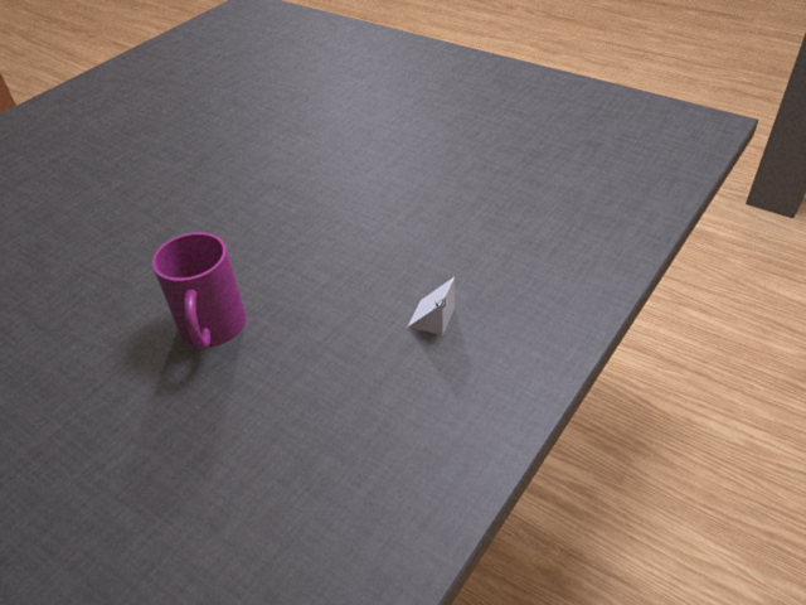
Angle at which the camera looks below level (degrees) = 44
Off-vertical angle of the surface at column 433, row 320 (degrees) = 0
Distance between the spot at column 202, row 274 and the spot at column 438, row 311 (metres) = 0.23
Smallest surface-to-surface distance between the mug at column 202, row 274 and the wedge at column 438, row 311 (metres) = 0.17
